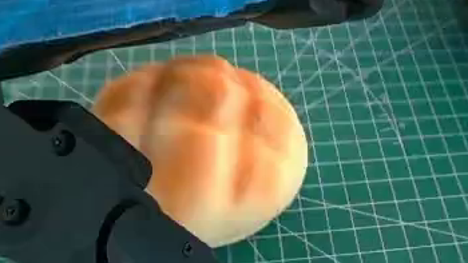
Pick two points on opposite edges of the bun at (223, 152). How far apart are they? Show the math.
Actual size ≈ 6.1 cm
Edges: (160, 63), (271, 220)
Apparent size = √((271 − 160)² + (220 − 63)²) = 192 px
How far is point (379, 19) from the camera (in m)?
0.27
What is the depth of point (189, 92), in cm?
15.9
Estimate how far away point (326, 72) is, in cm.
24.5
